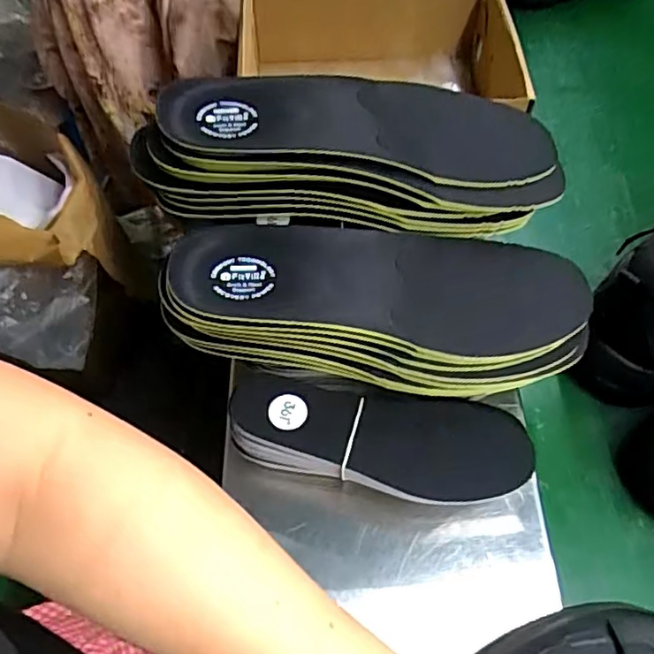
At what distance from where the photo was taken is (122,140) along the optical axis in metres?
1.076

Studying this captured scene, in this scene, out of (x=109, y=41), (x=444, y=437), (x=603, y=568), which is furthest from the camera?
(x=109, y=41)

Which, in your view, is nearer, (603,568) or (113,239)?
(603,568)

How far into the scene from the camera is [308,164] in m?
0.419

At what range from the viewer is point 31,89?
120.7 centimetres

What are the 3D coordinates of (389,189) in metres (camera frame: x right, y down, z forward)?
(0.045, -0.099, 0.445)

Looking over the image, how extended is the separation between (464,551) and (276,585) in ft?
0.775

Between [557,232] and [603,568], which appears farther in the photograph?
[557,232]

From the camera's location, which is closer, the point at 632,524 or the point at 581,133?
the point at 632,524

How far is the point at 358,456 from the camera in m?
0.411

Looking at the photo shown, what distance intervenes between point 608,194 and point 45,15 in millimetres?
930

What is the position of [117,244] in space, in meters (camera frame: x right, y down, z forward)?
(-0.374, -0.148, 1.096)

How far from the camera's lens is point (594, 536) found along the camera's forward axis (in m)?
0.466

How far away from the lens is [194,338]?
433 millimetres

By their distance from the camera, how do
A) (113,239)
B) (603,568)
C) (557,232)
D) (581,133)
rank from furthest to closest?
(113,239)
(581,133)
(557,232)
(603,568)

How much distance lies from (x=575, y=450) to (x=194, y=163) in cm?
37.0

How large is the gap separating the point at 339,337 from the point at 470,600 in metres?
0.204

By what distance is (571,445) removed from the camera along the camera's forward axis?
499 millimetres

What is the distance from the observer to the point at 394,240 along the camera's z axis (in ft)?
1.406

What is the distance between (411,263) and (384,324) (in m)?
0.051

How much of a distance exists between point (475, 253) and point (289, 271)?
0.138 m

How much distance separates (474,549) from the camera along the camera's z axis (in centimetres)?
43.4

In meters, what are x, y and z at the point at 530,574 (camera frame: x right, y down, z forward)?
(0.143, 0.174, 0.426)
